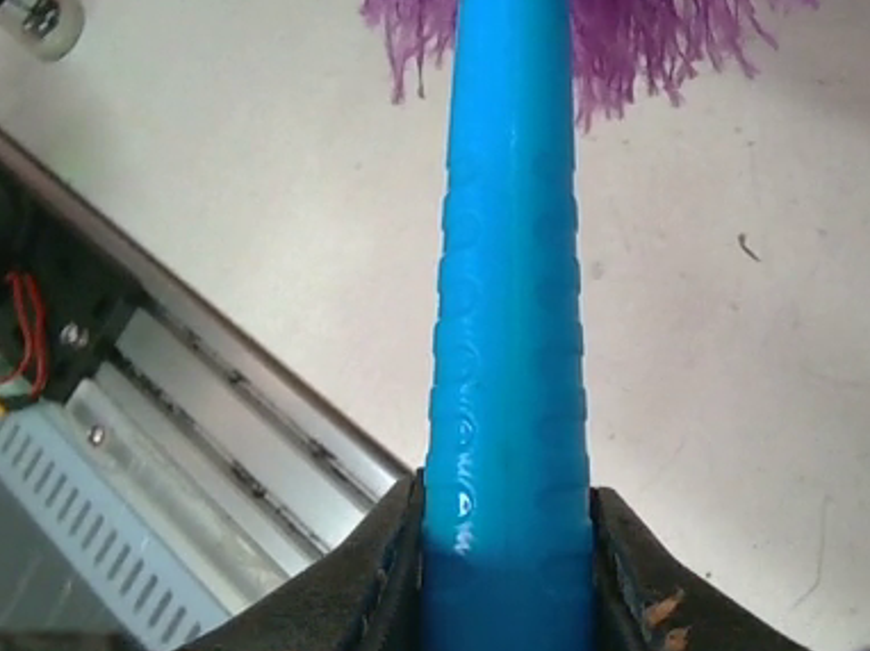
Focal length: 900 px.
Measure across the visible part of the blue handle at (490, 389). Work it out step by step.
True size: about 1.9 cm
Opposite edges: (433, 389), (581, 389)
Size in the image = 581 - 433 = 148 px
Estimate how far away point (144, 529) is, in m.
0.392
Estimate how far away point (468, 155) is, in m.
0.120
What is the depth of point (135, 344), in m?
0.417
